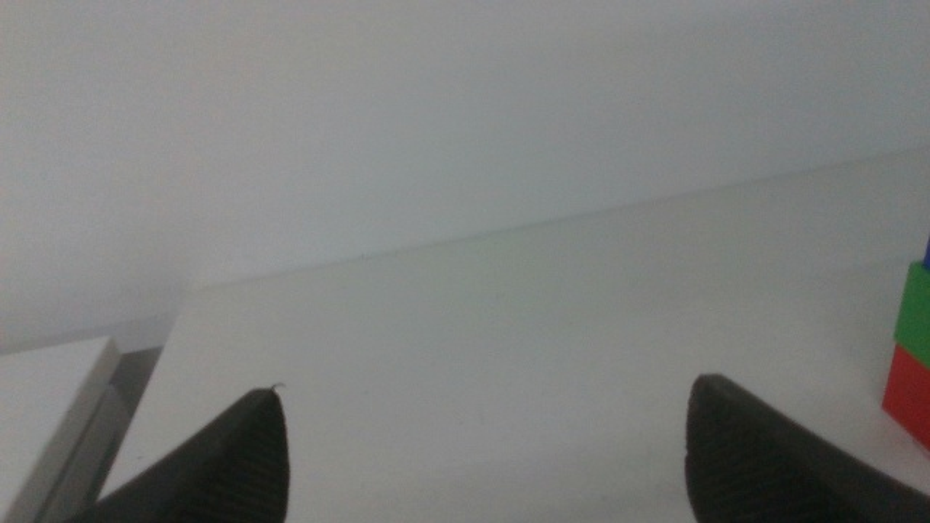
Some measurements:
### Give the distance from the end effector fingertips to the green cube. Roughly is fine.
approx. 32 cm

